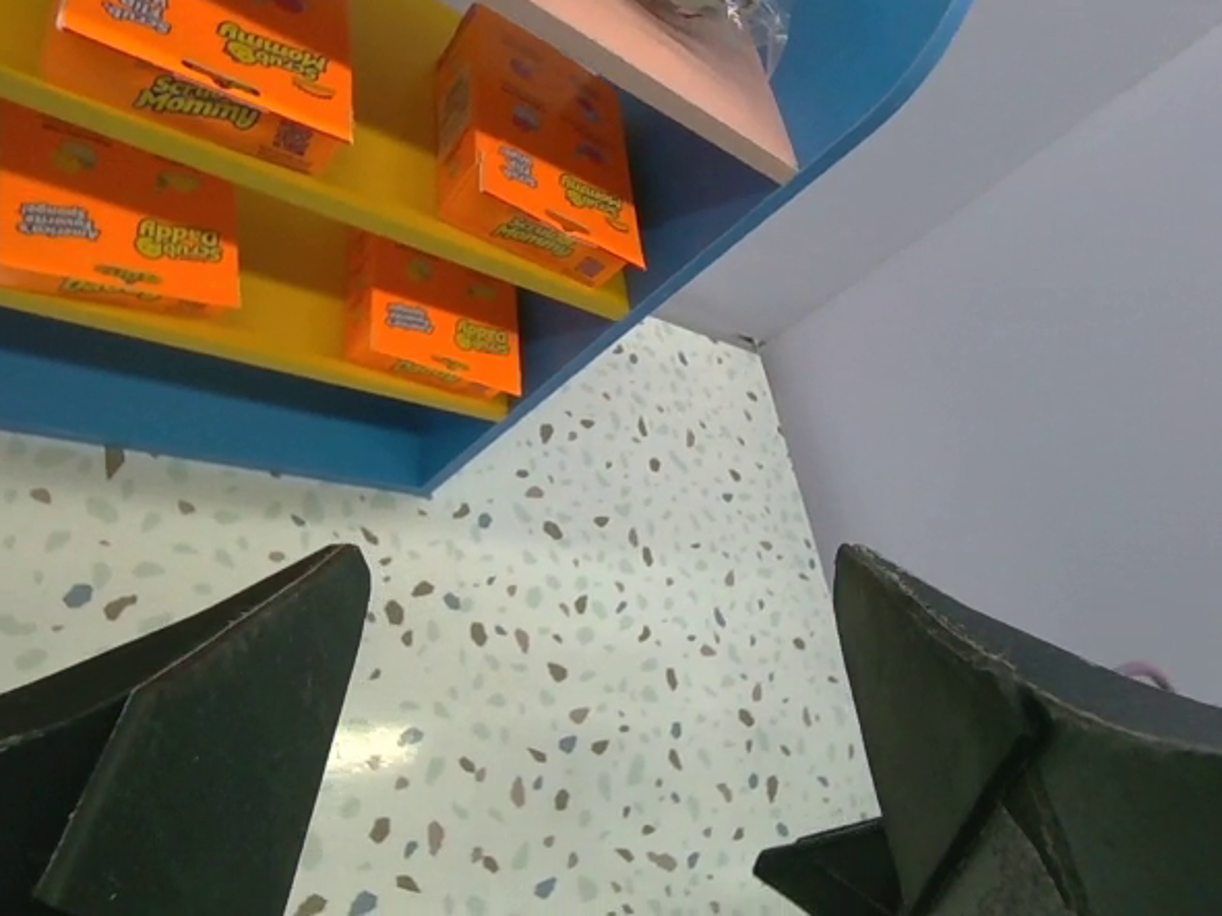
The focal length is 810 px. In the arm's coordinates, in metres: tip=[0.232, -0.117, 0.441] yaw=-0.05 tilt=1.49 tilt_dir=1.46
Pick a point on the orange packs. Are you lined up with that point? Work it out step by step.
Orange packs: at (116, 238)
Going straight down, the gripper lands at: (114, 854)
Gap right in the image ≈ -0.115 m
Gap up in the image ≈ 0.231 m
Image right, in the arm's axes = (cos(yaw), sin(yaw)) = (cos(-0.05), sin(-0.05)) = (0.999, -0.050)
Image up, in the arm's axes = (-sin(yaw), cos(yaw)) = (0.050, 0.999)
Move = gap right × image right + gap up × image up = -0.115 × (0.999, -0.050) + 0.231 × (0.050, 0.999) = (-0.103, 0.237) m
New position = tip + move = (0.232, -0.117) + (-0.103, 0.237) = (0.129, 0.120) m
Length of the move = √((-0.103)² + 0.237²) = 0.258 m
Lined up (within 0.02 m)? 0.258 ≥ 0.02, so no
